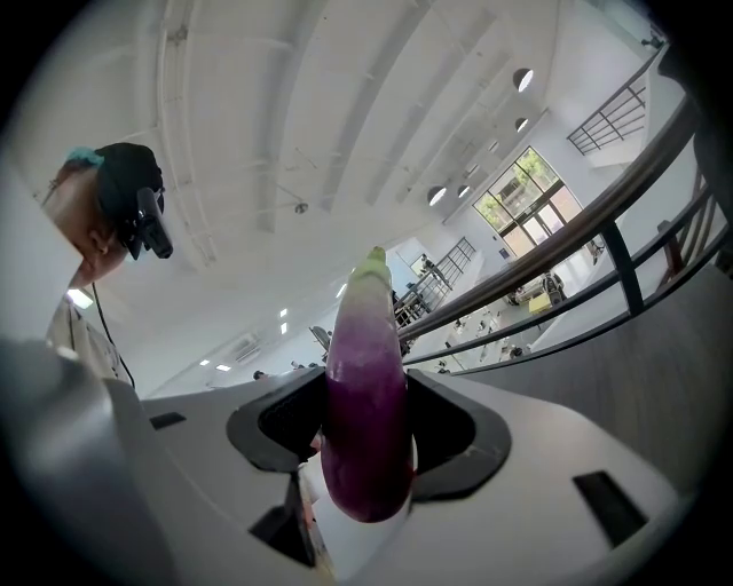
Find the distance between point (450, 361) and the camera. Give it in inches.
157.0 inches

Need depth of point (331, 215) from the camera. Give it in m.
3.819 metres

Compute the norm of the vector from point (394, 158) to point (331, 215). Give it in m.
2.036 metres

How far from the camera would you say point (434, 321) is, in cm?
80.3 centimetres

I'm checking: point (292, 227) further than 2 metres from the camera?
yep

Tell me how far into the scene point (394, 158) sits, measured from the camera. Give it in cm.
351.5 centimetres

